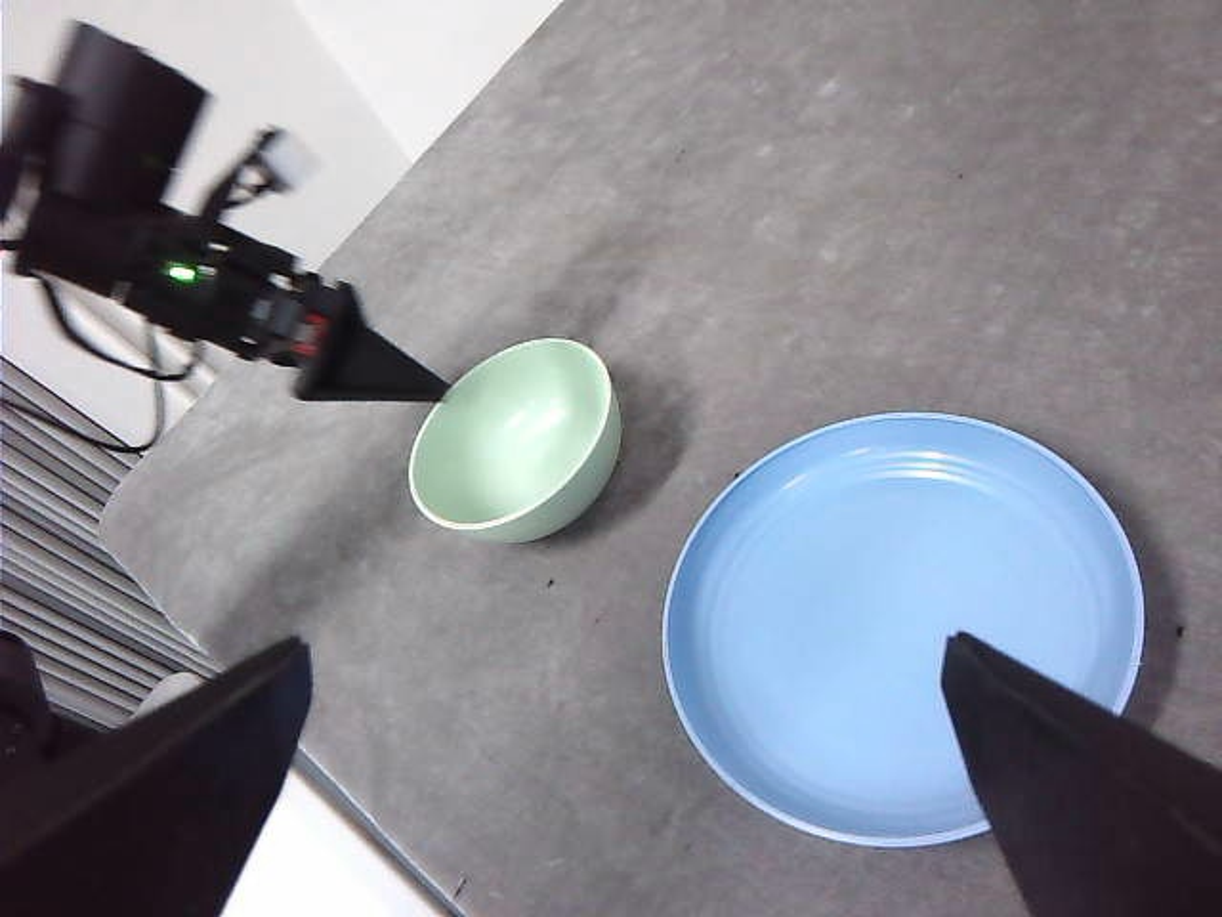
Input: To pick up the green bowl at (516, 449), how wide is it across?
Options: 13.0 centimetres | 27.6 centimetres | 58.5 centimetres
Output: 13.0 centimetres
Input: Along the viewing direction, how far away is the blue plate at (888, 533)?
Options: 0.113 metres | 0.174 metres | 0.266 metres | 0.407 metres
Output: 0.407 metres
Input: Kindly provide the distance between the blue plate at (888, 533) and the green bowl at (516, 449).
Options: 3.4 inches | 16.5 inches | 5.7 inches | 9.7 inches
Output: 9.7 inches
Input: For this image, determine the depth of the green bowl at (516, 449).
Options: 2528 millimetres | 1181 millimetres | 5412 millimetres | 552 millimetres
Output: 552 millimetres
